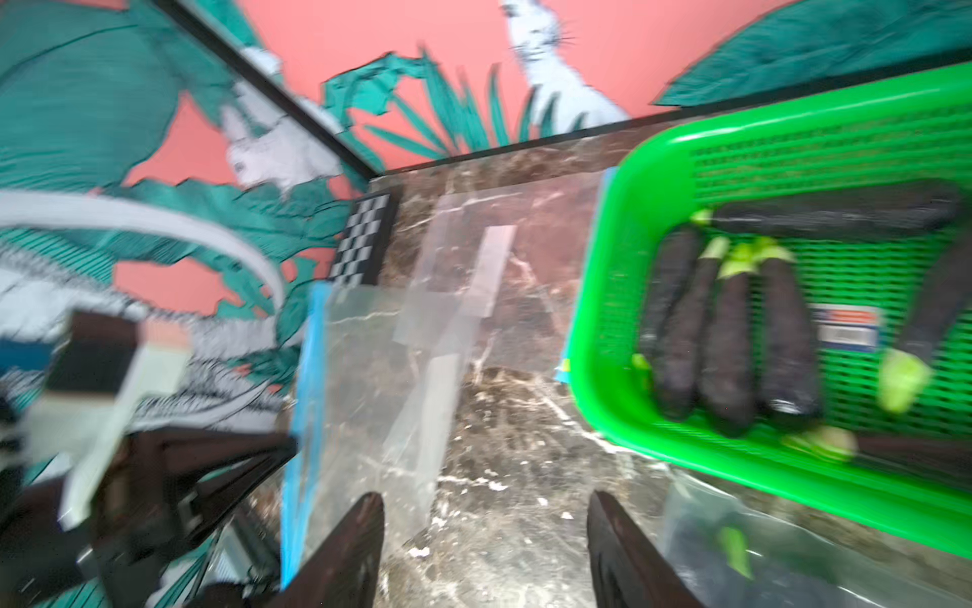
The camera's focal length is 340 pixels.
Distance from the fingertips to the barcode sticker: 0.341 m.
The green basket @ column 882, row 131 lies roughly 0.361 m from the fingertips.
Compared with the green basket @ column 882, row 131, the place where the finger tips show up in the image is lower.
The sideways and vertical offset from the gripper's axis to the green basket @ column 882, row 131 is 0.282 m right and 0.088 m up.
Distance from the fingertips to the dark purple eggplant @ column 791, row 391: 0.273 m.
